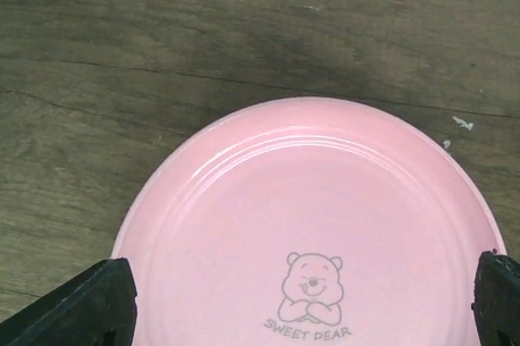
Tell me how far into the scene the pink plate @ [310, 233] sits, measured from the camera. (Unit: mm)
Approx. 242 mm

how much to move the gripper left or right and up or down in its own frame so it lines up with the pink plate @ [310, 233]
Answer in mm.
Right by 4 mm, down by 85 mm

